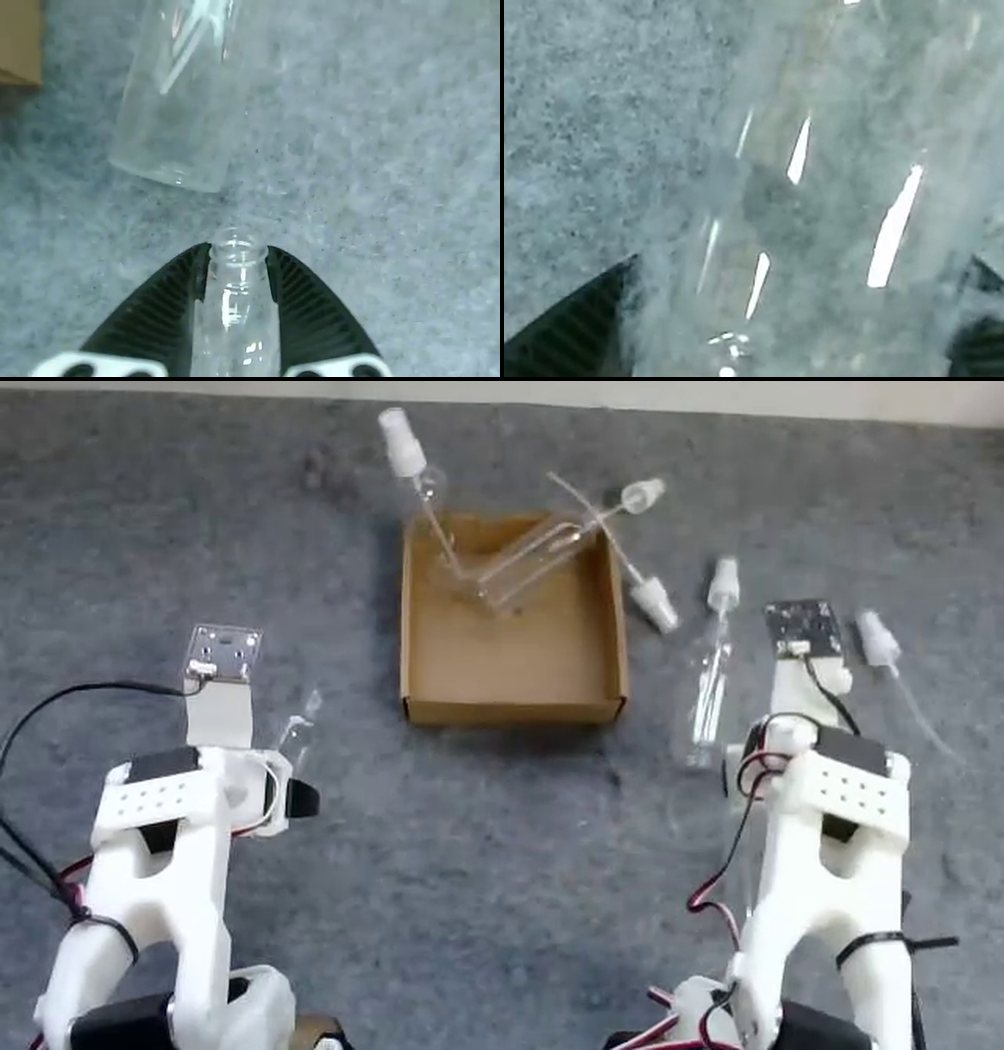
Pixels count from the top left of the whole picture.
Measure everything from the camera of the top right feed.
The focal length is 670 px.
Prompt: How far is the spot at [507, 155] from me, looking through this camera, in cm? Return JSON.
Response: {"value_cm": 12.3}

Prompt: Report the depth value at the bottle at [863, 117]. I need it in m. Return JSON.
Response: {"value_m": 0.116}

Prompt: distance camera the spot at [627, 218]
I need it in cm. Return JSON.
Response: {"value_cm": 12.6}

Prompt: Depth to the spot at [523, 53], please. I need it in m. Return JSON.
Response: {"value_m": 0.120}

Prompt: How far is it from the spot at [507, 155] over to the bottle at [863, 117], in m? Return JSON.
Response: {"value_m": 0.065}

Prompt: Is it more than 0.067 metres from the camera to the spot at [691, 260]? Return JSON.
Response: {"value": true}

